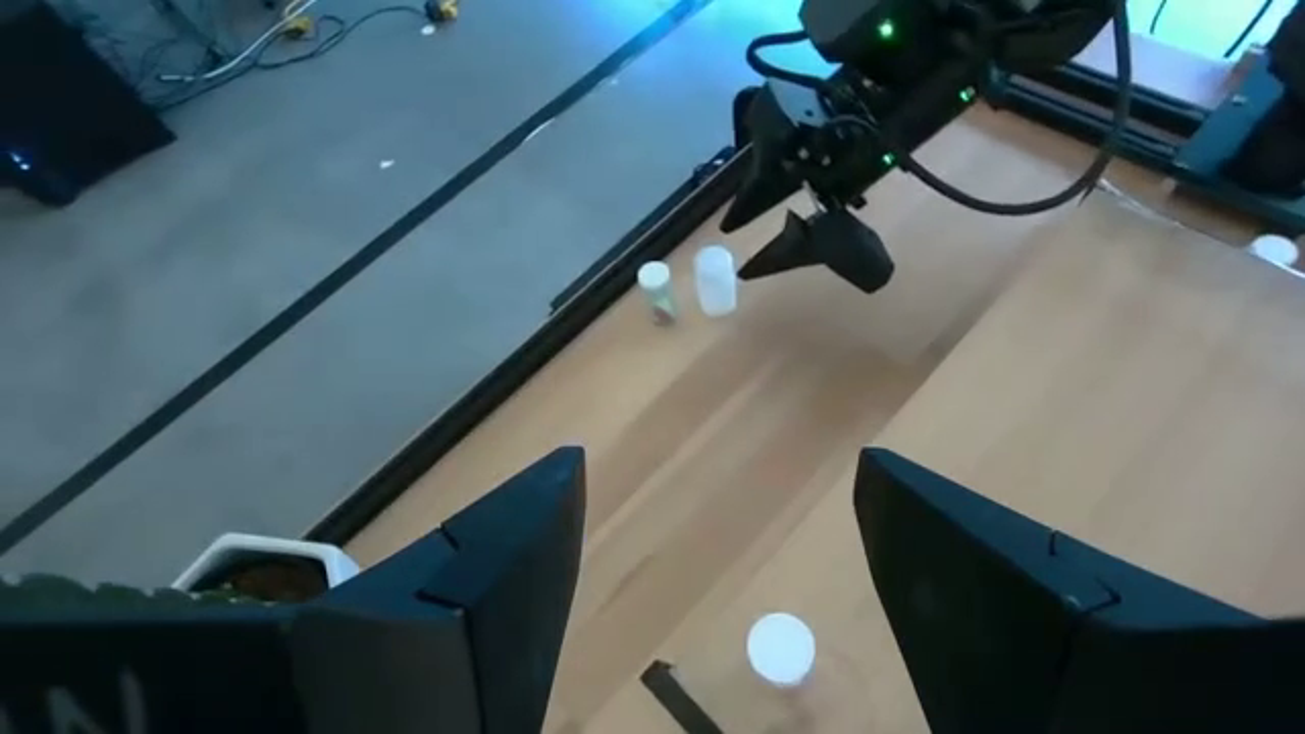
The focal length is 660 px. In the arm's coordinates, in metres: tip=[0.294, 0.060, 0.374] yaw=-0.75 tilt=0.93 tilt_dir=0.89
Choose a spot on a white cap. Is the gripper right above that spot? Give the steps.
White cap: at (781, 641)
Spot straight below the gripper: (727, 693)
Gap right in the picture ≈ 0.022 m
Gap up in the picture ≈ 0.011 m
Picture right, in the arm's axes = (cos(yaw), sin(yaw)) = (cos(-0.75), sin(-0.75)) = (0.732, -0.682)
Picture up, in the arm's axes = (-sin(yaw), cos(yaw)) = (0.682, 0.732)
Move = gap right × picture right + gap up × picture up = 0.022 × (0.732, -0.682) + 0.011 × (0.682, 0.732) = (0.024, -0.007) m
Goal = tip + move = (0.294, 0.060) + (0.024, -0.007) = (0.318, 0.053) m
Distance to move = √(0.024² + (-0.007)²) = 0.025 m
Lined up (within 0.02 m)? 0.025 ≥ 0.02, so no
